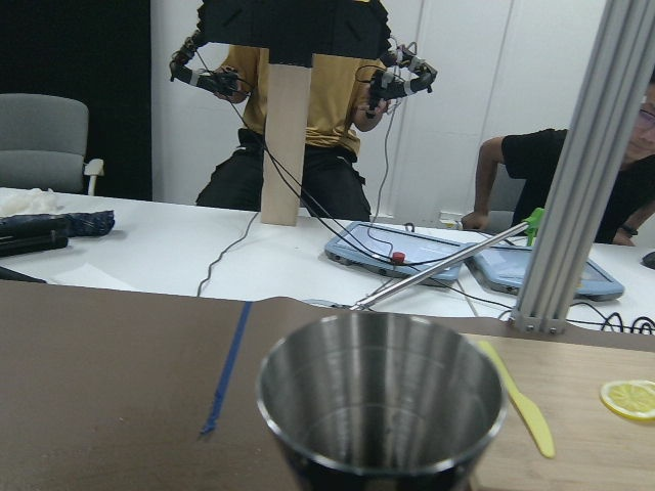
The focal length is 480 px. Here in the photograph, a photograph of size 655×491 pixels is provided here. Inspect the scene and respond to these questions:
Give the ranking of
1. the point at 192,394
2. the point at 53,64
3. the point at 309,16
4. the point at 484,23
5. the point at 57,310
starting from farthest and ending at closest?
1. the point at 484,23
2. the point at 53,64
3. the point at 309,16
4. the point at 57,310
5. the point at 192,394

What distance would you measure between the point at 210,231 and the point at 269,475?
0.829 metres

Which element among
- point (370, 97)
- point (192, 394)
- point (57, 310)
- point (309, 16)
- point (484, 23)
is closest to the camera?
point (192, 394)

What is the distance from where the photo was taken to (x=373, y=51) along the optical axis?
3.581 ft

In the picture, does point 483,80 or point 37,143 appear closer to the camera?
point 37,143

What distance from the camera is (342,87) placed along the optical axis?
1.543 metres

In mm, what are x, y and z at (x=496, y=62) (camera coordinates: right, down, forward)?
(825, -907, 2325)

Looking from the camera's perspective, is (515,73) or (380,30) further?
(515,73)

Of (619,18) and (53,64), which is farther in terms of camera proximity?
(53,64)

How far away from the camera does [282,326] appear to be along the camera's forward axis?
0.601 metres

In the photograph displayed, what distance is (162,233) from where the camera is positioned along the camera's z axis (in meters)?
1.109

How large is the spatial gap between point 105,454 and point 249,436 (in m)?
0.119

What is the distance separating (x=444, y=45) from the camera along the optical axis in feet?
7.517

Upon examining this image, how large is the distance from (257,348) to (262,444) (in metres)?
0.146

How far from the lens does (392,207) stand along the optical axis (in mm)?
2591

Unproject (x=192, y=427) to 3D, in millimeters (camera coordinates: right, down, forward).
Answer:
(-123, 163, 433)

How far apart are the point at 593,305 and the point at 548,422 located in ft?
2.061

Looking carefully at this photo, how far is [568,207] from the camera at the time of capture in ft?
1.892

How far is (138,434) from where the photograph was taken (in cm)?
41.9

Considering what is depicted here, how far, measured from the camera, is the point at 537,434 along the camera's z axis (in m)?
0.441

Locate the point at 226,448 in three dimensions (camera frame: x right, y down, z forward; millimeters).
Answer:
(-88, 175, 414)

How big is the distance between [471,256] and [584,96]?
54.6cm

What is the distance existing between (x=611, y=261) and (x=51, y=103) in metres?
2.203
